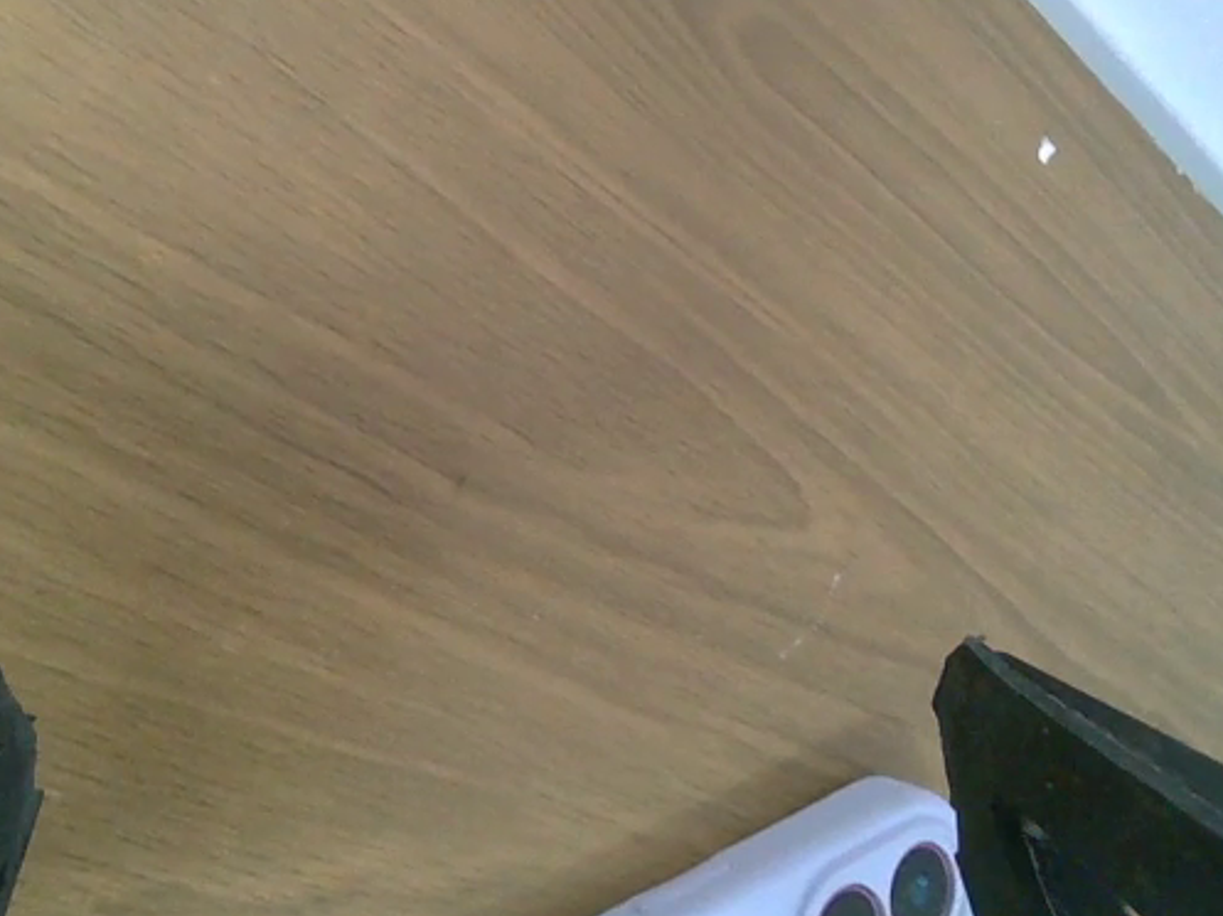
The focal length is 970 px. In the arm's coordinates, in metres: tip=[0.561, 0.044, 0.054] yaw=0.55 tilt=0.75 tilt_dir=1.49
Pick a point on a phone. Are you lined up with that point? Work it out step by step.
Phone: at (852, 882)
Spot straight below the gripper: (347, 657)
Error right in the picture ~ 0.082 m
Error up in the picture ~ -0.041 m
Picture right, in the arm's axes = (cos(yaw), sin(yaw)) = (cos(0.55), sin(0.55)) = (0.853, 0.523)
Picture up, in the arm's axes = (-sin(yaw), cos(yaw)) = (-0.523, 0.853)
Move = error right * picture right + error up * picture up = 0.082 * (0.853, 0.523) + (-0.041) * (-0.523, 0.853) = (0.091, 0.008) m
New position = tip + move = (0.561, 0.044) + (0.091, 0.008) = (0.652, 0.052) m
Length of the move = sqrt(0.091**2 + 0.008**2) = 0.091 m
Lined up (within 0.02 m)? 0.091 >= 0.02, so no
